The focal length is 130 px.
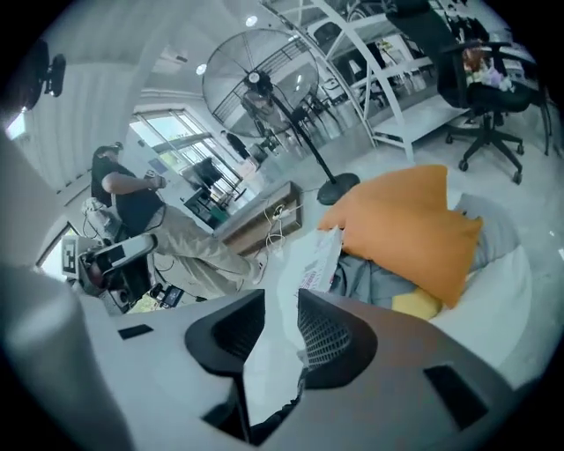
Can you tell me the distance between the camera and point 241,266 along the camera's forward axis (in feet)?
3.393

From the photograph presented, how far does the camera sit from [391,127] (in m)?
0.839

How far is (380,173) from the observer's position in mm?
893

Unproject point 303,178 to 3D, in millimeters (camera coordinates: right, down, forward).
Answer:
(238, -540, 1511)

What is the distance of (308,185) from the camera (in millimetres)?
1546

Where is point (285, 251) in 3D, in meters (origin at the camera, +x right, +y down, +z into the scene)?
(0.021, 0.218, 1.053)

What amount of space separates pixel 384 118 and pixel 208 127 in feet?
21.757

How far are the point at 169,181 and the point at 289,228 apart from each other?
9.835 ft

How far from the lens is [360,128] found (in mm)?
1092

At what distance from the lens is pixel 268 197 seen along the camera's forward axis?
64.63 inches

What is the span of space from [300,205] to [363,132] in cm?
104.6

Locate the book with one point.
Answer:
(319, 258)

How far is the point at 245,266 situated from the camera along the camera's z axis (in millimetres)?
1054

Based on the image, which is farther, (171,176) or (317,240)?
(171,176)

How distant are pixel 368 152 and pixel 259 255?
1539 millimetres

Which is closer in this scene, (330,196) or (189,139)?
(330,196)

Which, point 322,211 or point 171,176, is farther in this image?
point 171,176

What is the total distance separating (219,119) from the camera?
5.168 m
